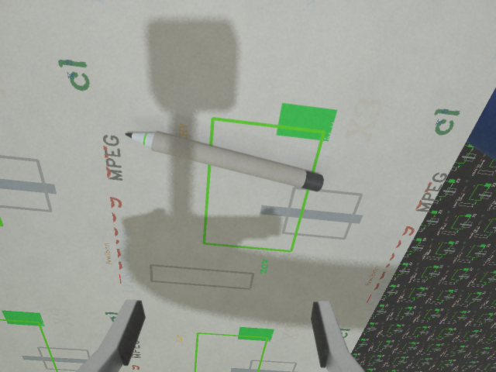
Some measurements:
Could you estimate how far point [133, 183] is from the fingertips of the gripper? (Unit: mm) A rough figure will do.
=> 125 millimeters
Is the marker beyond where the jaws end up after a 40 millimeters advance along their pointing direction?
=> yes
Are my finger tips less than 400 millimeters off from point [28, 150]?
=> yes
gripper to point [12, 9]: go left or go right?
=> left
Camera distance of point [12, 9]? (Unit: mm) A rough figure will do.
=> 159 millimeters
